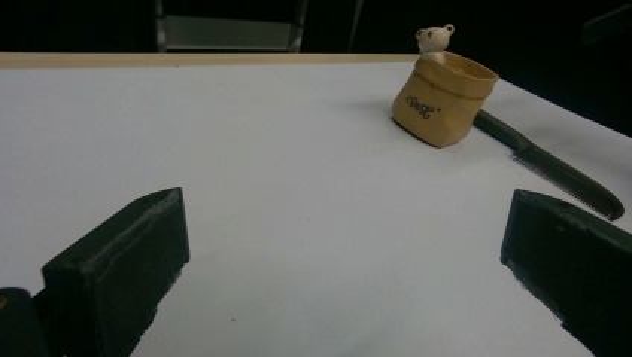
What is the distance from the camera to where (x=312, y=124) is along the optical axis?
1.037 ft

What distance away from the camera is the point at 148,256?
0.219 feet

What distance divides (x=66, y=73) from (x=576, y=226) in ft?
1.224

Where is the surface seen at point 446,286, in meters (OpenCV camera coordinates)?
(0.079, 0.065, 0.195)

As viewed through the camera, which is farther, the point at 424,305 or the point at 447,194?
the point at 447,194

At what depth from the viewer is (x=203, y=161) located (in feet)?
0.778

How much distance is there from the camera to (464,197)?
27.5 cm

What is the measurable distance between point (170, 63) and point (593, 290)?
395 mm

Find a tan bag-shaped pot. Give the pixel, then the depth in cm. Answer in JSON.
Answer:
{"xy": [446, 104], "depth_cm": 30.7}

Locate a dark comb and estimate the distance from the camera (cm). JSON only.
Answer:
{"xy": [553, 167], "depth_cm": 34.0}

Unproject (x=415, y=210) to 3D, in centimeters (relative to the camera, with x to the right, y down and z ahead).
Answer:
(7.5, 2.4, 24.6)

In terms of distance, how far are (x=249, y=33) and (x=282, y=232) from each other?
1751 mm

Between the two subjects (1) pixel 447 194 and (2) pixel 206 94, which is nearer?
(1) pixel 447 194

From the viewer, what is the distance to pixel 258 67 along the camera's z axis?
39.9 centimetres

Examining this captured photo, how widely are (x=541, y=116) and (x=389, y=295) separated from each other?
0.477m

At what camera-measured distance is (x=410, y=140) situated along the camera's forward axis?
33.6 cm

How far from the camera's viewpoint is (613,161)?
1.376 feet

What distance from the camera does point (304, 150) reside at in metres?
0.277

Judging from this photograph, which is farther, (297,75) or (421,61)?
(297,75)
